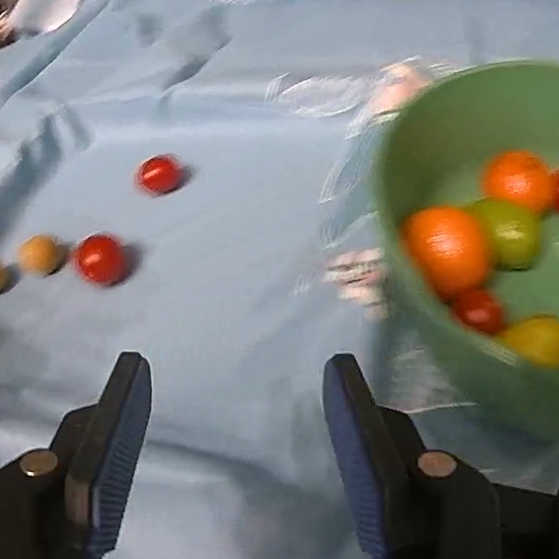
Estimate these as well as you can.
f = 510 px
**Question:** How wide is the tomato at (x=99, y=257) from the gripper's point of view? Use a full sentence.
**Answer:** A gripper closing on the tomato at (x=99, y=257) needs an opening of about 3.1cm.

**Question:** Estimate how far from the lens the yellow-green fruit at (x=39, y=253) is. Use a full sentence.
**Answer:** The depth of the yellow-green fruit at (x=39, y=253) is 30.2cm.

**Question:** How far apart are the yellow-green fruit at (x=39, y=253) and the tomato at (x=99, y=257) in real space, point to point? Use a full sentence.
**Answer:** The tomato at (x=99, y=257) lies at a distance from the yellow-green fruit at (x=39, y=253) of about 5.1cm.

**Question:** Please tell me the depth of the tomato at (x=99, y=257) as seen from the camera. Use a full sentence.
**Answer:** The camera sees the tomato at (x=99, y=257) at a depth of 28.1cm.

